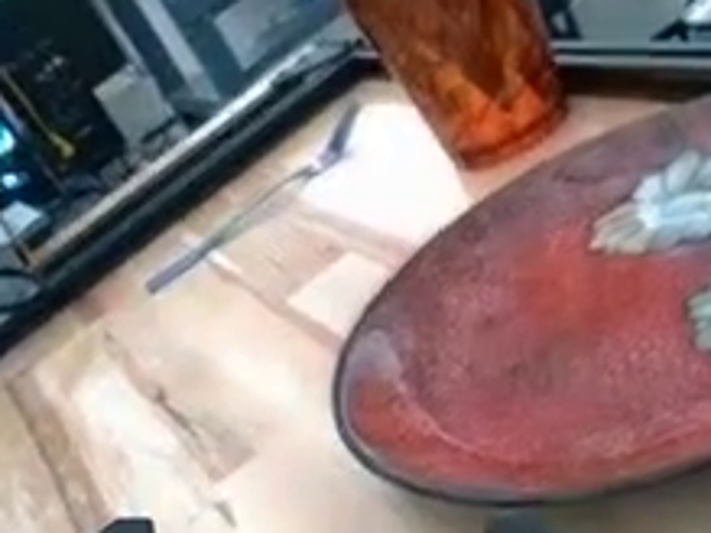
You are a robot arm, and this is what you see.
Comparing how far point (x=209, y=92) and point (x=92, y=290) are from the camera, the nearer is point (x=92, y=290).
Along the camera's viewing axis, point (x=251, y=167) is 79.2cm out.
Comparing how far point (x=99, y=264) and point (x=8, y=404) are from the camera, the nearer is point (x=8, y=404).
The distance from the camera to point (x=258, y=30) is 351.6cm.
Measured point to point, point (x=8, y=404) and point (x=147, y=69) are 301.9cm apart.
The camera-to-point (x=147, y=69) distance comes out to 353.7cm.
